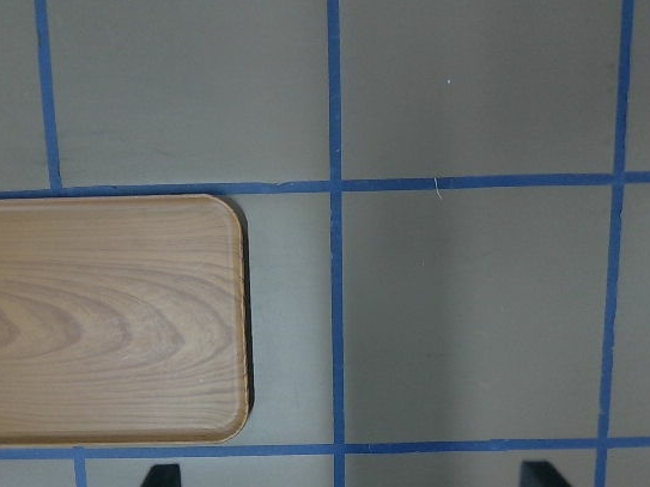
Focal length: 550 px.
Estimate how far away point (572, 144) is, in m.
0.472
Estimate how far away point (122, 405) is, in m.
0.509
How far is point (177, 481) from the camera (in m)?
0.143
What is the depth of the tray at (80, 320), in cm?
50.7
